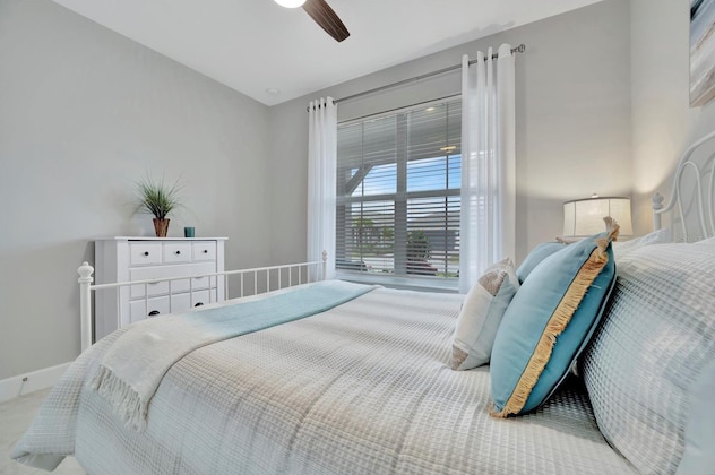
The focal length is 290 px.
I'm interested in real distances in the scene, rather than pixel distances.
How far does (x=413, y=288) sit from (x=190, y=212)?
2264 mm

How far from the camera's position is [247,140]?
3.34 m

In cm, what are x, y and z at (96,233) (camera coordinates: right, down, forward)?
(-197, -3, 220)

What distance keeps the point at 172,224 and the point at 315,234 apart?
1315 mm

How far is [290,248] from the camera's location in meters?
3.45

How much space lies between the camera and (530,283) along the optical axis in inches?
28.3

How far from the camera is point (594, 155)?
2.03 m

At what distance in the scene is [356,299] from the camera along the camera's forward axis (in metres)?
1.72

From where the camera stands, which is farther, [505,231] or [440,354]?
[505,231]

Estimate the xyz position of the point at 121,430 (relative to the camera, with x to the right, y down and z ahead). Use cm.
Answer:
(-70, 57, 86)

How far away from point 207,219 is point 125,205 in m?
0.70

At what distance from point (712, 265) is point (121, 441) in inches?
56.1

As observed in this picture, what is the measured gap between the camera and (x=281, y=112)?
351 cm

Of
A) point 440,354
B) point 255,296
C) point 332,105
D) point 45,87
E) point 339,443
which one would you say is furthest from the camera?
point 332,105

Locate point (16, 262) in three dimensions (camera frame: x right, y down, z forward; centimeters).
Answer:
(-218, 16, 187)

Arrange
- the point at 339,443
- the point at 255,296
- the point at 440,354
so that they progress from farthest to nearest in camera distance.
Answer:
the point at 255,296
the point at 440,354
the point at 339,443

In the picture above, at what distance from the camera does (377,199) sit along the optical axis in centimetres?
296

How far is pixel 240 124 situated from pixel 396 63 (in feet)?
5.91

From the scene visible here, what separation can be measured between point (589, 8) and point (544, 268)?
245 cm

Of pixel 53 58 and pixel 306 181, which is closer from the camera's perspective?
pixel 53 58

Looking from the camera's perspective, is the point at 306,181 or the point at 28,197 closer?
the point at 28,197

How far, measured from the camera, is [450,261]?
2553 mm

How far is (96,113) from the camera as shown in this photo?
2218mm
